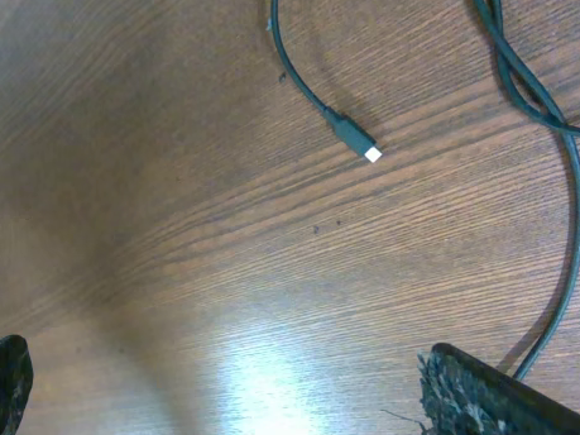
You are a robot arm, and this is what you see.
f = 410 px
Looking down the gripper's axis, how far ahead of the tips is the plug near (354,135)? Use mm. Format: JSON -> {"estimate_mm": 159}
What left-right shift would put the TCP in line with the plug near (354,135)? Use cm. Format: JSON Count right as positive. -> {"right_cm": 6.9}
